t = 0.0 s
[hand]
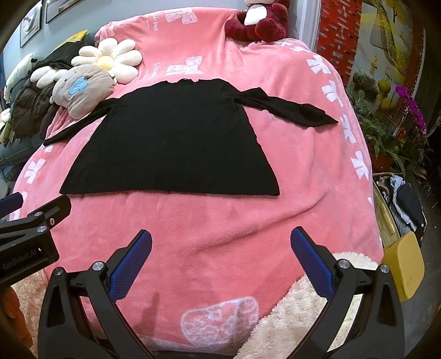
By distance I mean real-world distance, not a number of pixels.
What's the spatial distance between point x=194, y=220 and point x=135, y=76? 102.8 centimeters.
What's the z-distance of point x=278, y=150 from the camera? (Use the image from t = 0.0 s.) 35.2 centimeters.
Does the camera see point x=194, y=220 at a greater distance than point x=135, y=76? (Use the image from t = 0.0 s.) Nope.
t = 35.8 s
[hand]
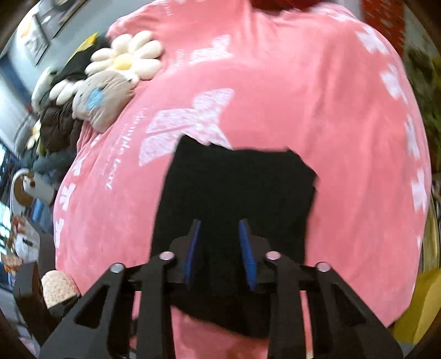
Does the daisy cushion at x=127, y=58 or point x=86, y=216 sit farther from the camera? The daisy cushion at x=127, y=58.
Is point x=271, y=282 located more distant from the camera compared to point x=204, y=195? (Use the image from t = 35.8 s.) Nope.
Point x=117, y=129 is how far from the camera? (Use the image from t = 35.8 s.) 49.3 centimeters.
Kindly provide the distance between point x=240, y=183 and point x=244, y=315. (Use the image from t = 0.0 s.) 19.6 centimeters.
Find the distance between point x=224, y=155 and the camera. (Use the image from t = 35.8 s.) 23.2 centimeters.
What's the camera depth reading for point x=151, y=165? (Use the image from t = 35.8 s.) 31.8 centimeters.
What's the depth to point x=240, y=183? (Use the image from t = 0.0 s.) 26.4 centimeters.
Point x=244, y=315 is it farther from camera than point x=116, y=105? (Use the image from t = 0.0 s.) Nope.
